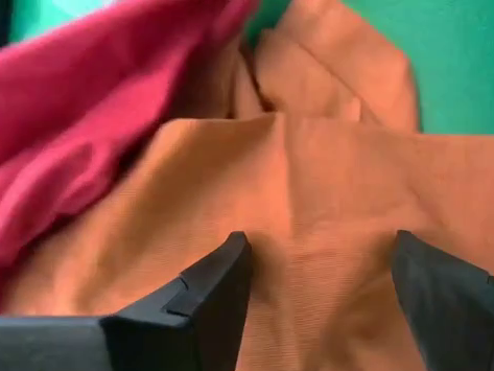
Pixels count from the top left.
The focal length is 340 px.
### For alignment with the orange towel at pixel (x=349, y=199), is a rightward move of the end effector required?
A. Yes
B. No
A

